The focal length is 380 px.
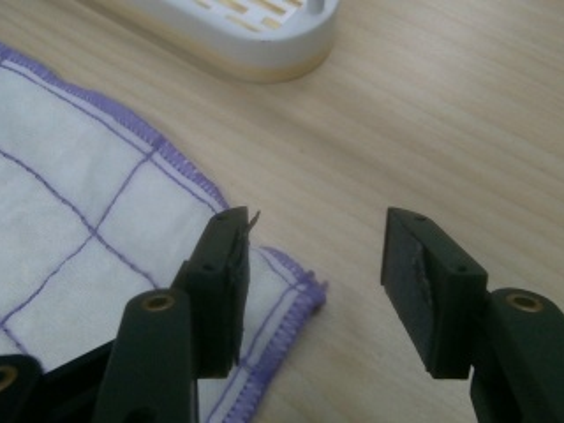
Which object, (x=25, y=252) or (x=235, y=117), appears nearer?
(x=25, y=252)

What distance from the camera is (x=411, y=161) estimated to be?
6.38 inches

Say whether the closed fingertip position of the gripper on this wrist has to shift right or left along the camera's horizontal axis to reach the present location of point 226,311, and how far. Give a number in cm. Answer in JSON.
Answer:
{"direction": "left", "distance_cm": 1.9}

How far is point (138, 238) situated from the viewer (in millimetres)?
148

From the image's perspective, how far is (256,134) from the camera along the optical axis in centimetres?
16.7

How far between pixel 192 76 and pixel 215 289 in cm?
13.7

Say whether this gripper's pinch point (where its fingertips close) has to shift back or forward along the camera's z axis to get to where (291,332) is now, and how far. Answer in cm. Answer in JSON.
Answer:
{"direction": "forward", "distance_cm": 2.1}

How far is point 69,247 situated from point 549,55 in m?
0.235

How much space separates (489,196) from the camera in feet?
0.510

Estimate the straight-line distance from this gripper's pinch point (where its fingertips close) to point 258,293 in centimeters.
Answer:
3.9

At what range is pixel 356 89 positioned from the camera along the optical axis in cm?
17.8

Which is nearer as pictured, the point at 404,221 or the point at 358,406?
the point at 404,221

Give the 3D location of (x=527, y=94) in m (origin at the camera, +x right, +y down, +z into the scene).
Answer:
(0.114, -0.055, 0.177)

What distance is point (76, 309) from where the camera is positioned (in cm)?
13.7

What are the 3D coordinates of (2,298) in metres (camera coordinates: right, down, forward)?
(-0.102, 0.032, 0.138)

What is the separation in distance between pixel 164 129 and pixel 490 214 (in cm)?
14.1

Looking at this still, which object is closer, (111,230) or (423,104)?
(111,230)

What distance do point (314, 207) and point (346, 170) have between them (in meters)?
0.022

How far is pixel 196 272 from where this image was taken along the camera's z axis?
7.2 centimetres

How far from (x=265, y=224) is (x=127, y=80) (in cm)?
9.9

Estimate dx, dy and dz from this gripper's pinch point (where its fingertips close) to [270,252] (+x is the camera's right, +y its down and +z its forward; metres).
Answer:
(-0.013, 0.009, 0.033)

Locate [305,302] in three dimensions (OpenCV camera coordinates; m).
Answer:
(0.008, 0.032, 0.137)

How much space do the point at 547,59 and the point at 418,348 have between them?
0.584 feet

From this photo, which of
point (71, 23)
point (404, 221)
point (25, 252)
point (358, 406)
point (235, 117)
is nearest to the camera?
point (404, 221)

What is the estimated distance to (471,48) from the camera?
0.189 m

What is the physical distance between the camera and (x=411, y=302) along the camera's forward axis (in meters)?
0.085

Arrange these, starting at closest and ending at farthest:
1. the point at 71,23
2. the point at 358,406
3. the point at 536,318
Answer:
1. the point at 536,318
2. the point at 358,406
3. the point at 71,23
